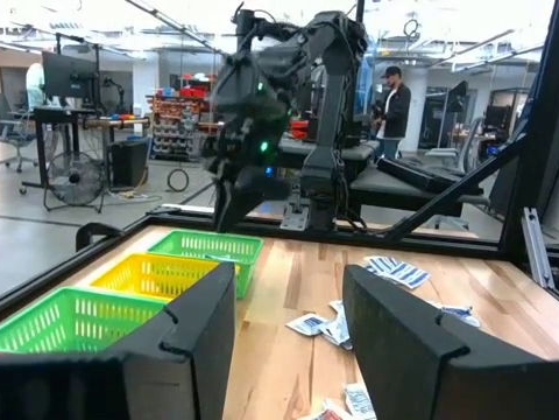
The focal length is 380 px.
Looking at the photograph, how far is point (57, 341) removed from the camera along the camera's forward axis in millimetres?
362

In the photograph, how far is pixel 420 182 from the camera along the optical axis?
1.054m

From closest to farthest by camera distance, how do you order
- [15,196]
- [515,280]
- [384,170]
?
[515,280]
[384,170]
[15,196]

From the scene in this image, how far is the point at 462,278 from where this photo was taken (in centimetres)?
61.9

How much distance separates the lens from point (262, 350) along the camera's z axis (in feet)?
1.325

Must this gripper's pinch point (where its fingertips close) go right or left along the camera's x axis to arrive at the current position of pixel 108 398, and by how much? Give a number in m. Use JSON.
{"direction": "left", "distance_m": 0.020}

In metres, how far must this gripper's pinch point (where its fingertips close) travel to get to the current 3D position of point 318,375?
0.302

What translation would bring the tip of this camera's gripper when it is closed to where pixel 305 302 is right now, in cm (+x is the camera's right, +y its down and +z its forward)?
(3.1, 10.6, 40.3)

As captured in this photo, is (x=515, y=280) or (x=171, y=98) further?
(x=171, y=98)

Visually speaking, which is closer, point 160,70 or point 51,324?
point 51,324

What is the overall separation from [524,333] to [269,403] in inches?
13.20

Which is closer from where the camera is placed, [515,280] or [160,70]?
[515,280]

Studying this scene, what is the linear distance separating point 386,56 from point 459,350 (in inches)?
202.59

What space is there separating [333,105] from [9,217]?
10.890ft

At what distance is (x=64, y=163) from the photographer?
3.618m

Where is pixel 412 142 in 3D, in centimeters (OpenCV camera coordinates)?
(167.5, -84.8, 485.2)

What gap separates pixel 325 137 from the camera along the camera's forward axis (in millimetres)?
696

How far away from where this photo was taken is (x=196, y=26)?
15.445 feet

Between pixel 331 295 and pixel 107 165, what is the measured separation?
380.6 centimetres

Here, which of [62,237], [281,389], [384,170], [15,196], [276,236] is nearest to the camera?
[281,389]

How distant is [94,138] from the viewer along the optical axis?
385.5cm

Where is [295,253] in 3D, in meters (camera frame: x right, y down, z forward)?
(0.027, 0.078, 0.676)

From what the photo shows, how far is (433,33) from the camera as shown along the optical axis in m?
4.464

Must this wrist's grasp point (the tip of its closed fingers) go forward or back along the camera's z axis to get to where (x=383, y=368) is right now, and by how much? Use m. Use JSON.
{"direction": "back", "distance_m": 0.029}

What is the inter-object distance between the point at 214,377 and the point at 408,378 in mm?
37

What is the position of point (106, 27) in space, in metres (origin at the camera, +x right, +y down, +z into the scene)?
(-2.221, -2.339, 4.674)

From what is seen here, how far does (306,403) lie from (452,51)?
17.046ft
